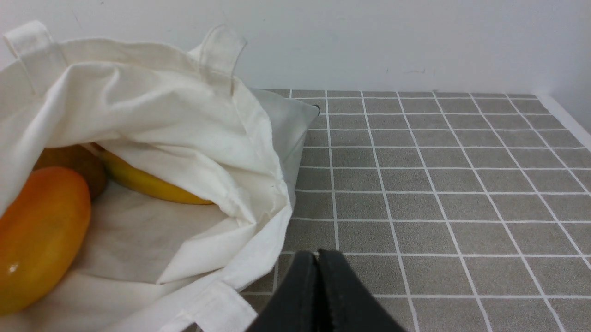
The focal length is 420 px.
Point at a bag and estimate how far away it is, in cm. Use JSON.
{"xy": [185, 119], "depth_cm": 34.8}
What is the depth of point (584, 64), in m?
0.577
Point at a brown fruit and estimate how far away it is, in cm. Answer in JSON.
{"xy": [74, 161], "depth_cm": 38.9}
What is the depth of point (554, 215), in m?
0.403
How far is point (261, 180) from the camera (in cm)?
35.8
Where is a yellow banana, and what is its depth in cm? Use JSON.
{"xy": [148, 185], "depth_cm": 39.3}
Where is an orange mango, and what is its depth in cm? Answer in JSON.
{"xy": [41, 230], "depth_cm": 30.6}
